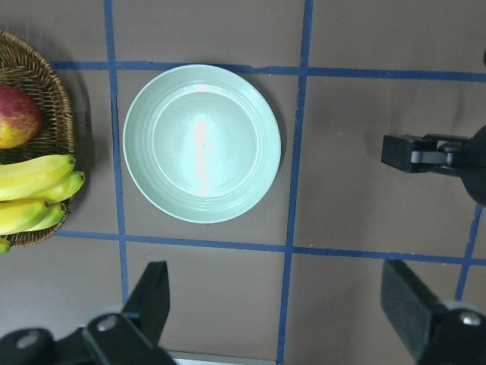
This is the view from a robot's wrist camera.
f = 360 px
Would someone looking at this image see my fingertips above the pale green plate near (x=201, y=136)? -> No.
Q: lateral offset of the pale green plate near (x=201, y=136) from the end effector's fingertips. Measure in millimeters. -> From here, 79 mm to the left.
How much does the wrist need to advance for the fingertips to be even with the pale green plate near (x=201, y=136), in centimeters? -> 30.5 cm ahead.
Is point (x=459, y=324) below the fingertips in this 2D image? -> Yes.
